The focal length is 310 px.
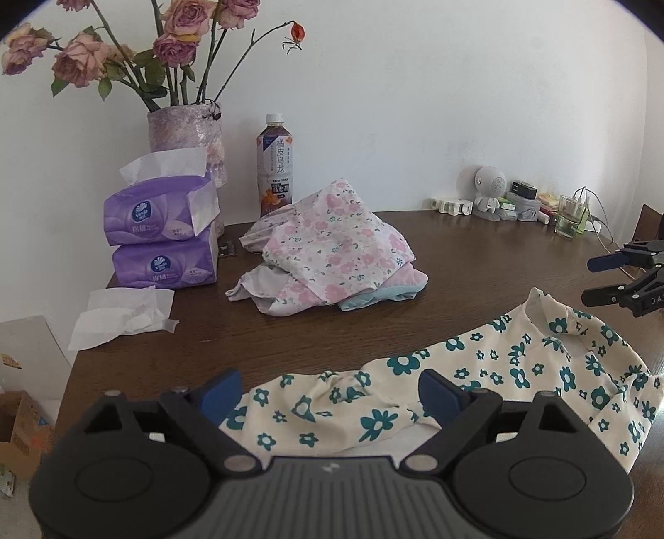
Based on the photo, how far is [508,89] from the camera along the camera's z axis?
56.5 centimetres

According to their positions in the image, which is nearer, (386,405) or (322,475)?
(322,475)

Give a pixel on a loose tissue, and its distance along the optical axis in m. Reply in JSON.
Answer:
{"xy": [124, 314], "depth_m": 0.311}

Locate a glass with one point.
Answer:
(572, 216)

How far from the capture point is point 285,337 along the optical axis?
12.46 inches

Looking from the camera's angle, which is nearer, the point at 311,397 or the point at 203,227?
the point at 311,397

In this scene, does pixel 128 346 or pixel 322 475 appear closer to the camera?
pixel 322 475

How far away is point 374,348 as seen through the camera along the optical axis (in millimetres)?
310

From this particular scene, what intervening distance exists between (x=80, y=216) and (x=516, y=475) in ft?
2.369

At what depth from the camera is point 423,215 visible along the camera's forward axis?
65.8 centimetres

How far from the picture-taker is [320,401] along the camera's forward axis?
0.738 ft

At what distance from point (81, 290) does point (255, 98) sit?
565mm

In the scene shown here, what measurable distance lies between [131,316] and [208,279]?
113 mm

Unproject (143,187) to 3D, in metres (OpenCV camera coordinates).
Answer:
(-0.226, -0.136, 0.304)

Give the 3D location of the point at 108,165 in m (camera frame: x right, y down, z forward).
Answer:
(-0.428, -0.257, 0.434)

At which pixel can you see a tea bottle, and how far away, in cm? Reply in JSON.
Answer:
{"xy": [275, 165], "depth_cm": 48.9}

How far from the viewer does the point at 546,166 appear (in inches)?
28.98

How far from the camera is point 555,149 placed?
2.323 ft

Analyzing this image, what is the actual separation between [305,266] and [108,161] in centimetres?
45.6

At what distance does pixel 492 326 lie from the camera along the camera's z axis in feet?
1.053
